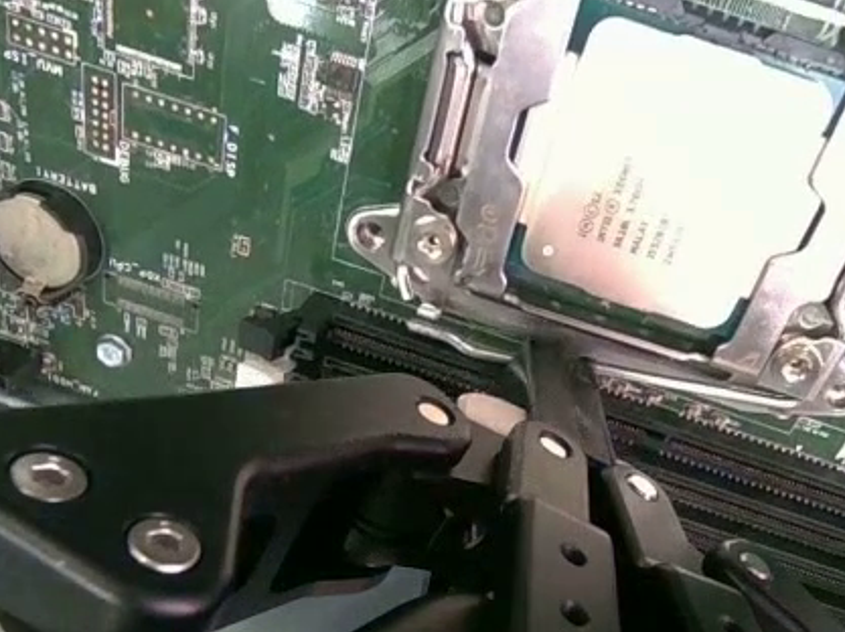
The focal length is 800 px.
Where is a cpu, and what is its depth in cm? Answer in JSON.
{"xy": [677, 165], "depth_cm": 12.9}
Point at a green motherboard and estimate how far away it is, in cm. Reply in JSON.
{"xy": [169, 96], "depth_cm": 14.6}
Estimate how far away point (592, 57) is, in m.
0.123
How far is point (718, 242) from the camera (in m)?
0.135
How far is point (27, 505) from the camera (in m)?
0.066
